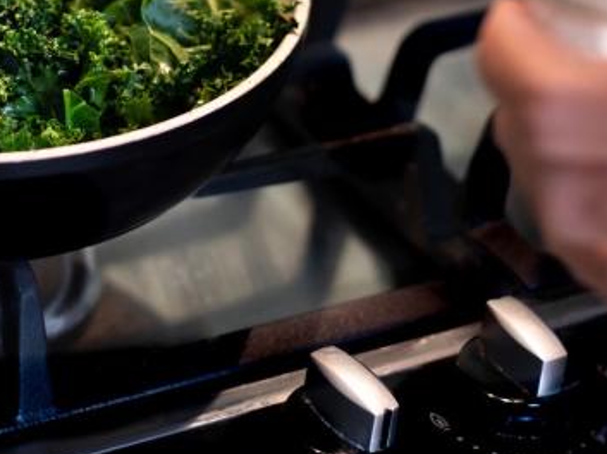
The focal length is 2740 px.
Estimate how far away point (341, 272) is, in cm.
93.5
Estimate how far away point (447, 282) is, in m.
0.918
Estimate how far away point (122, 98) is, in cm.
86.4
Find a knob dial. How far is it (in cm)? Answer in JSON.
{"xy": [516, 353], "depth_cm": 84.9}
